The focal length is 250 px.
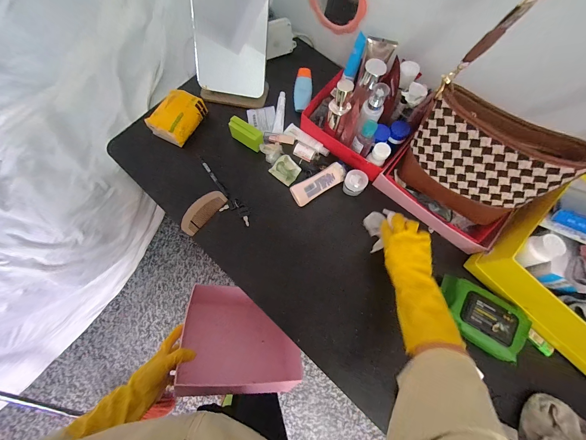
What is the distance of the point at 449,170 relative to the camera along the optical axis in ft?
1.454

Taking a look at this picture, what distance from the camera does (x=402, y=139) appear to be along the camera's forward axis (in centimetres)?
53.8

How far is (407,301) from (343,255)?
6.55 inches

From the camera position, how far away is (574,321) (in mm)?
405

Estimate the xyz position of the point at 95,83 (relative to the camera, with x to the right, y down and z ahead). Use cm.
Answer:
(-59.8, -41.4, 74.8)

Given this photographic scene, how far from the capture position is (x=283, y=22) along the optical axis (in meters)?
0.631

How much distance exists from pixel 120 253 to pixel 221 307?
605 millimetres

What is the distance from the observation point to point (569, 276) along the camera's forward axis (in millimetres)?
398

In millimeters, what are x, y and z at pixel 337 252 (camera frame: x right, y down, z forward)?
(99, 73, 547)

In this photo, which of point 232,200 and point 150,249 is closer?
point 232,200

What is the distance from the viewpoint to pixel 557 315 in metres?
0.424

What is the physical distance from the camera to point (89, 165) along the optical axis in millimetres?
730

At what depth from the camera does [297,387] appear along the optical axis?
1.101 meters

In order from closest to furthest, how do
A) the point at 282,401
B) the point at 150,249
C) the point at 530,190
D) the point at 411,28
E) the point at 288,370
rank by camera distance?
the point at 530,190, the point at 411,28, the point at 288,370, the point at 282,401, the point at 150,249

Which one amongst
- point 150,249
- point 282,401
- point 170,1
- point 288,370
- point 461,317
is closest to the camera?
point 461,317

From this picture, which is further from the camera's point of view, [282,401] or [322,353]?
[282,401]

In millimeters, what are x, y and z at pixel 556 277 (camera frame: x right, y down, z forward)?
(437, 96, 409)

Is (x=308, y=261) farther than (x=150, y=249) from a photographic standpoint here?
No

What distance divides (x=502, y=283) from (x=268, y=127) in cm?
59.8

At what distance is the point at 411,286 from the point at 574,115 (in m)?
0.411

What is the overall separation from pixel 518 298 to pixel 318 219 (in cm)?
41.3

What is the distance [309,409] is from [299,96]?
1.225 m

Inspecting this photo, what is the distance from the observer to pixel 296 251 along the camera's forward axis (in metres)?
0.553
